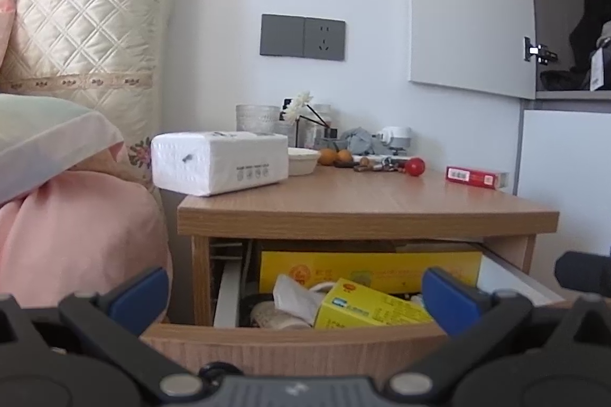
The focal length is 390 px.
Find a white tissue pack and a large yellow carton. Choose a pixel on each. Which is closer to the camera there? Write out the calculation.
White tissue pack: pixel (221, 160), depth ~ 36.4 cm
Large yellow carton: pixel (370, 268), depth ~ 40.7 cm
Comparison: 36.4 < 40.7
Closer: white tissue pack
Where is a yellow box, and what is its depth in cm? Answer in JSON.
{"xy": [370, 304], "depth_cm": 31.6}
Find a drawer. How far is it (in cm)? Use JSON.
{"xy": [292, 342], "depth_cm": 18.2}
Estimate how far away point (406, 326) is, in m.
0.201
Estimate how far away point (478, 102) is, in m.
0.825
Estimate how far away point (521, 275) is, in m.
0.371
